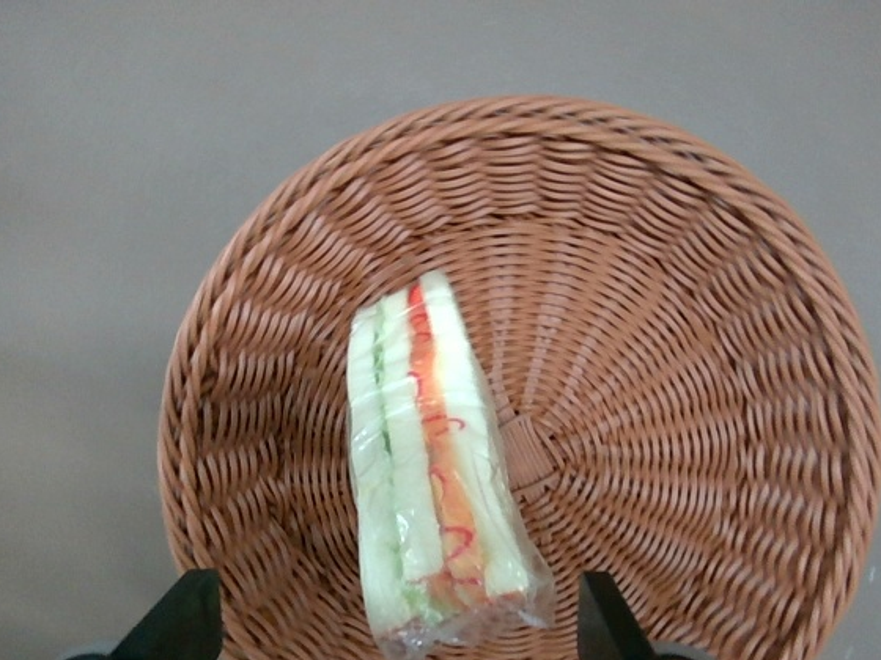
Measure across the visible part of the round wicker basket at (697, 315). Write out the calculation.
Physical size ≈ 28.8 cm
Opposite edges: (164, 517), (861, 329)
Size in pixels = sqrt((861 - 164)^2 + (517 - 329)^2) = 722 px
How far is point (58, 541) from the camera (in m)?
0.306
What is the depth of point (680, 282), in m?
0.277
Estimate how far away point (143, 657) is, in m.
0.112
